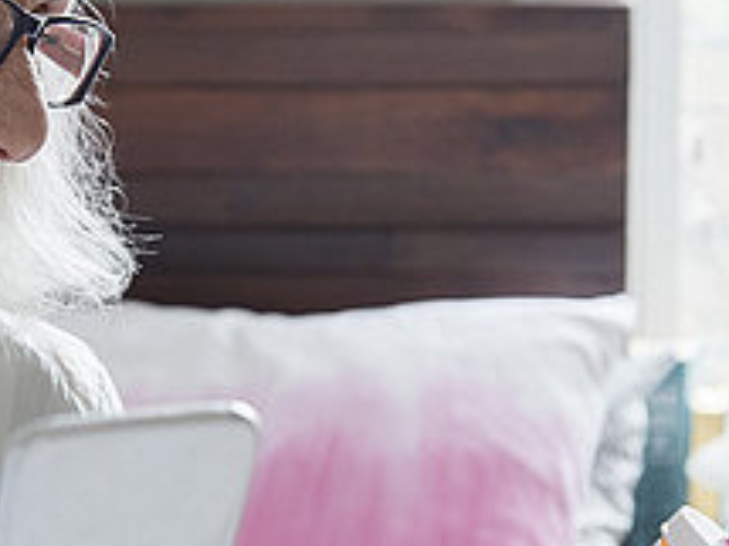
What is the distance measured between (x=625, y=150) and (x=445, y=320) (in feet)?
1.31

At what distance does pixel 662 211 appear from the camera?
2.75 meters

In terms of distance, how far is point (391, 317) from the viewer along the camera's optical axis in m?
2.30

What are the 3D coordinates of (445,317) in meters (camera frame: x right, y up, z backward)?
(0.09, -0.05, -2.31)

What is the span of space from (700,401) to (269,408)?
621 millimetres

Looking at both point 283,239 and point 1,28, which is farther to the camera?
point 283,239

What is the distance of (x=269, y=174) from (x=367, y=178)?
4.7 inches

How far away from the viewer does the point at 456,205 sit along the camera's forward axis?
256 centimetres

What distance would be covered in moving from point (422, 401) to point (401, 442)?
62 mm

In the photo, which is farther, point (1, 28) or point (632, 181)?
point (632, 181)

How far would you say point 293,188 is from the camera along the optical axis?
2.55m

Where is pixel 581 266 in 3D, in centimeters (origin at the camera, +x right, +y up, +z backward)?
(26, 1, -256)

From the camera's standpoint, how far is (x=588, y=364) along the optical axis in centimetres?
227

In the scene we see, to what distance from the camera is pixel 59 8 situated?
3.84 ft

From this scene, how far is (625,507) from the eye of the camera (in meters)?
2.35

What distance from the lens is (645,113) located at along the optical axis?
2.75 m

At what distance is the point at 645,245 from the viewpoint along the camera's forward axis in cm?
274

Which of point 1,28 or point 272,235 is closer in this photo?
point 1,28

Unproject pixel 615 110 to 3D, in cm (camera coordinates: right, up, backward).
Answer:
(30, 19, -256)

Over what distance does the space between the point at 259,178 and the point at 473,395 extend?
513 mm

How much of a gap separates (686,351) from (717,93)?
419 millimetres
